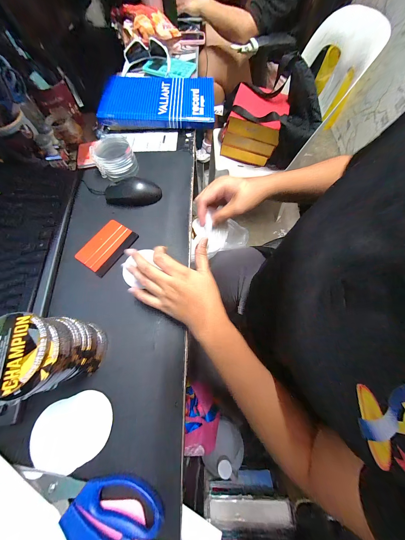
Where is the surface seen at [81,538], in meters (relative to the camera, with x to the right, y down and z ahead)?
(-0.126, 0.277, 0.215)

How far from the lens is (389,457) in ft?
0.451

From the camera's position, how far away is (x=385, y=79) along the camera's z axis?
1040 mm

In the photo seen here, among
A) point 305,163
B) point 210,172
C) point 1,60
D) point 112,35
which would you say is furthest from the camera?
point 305,163

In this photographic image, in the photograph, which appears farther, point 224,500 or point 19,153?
point 224,500

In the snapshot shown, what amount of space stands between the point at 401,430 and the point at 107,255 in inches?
15.82

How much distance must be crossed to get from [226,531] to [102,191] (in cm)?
89.9

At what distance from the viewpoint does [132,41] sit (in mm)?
544

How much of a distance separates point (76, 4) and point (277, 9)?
0.711 meters

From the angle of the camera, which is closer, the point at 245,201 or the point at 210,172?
the point at 245,201

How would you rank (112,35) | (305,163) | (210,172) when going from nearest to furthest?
1. (112,35)
2. (210,172)
3. (305,163)

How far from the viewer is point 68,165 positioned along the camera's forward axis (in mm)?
424

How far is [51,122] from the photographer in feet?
1.426

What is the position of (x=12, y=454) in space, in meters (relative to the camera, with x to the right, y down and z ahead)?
(-0.232, 0.223, 0.246)

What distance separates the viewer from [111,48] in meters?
0.647

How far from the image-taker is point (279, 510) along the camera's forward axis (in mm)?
559

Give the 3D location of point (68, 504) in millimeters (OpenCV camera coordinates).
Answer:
(-150, 259, 228)

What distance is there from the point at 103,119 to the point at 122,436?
631 millimetres

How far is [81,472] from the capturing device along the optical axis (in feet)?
0.796

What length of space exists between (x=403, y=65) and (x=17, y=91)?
1.726 m

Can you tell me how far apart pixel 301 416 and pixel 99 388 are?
10.56 inches

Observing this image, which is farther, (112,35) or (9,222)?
(112,35)

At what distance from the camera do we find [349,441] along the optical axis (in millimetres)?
210
